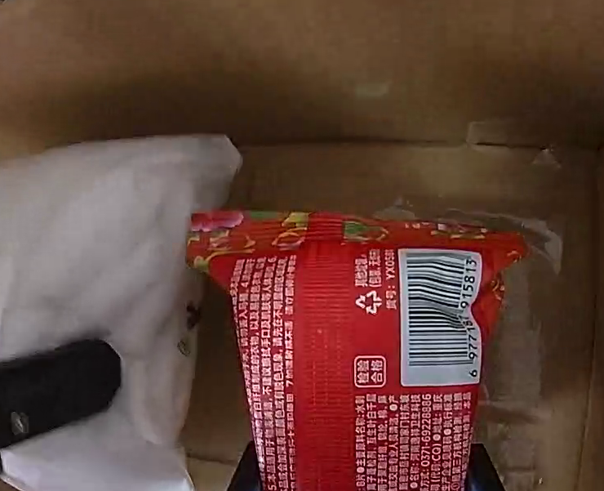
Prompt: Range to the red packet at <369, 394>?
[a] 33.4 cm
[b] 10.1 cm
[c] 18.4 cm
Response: b

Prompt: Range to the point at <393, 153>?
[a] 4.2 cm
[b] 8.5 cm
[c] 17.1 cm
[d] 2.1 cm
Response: c

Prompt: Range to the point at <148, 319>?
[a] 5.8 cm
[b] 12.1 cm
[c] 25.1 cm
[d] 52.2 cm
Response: b

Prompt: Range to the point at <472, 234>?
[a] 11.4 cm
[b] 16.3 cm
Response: a

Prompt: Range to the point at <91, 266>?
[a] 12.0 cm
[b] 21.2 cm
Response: a

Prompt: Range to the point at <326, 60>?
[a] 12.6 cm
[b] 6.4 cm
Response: a

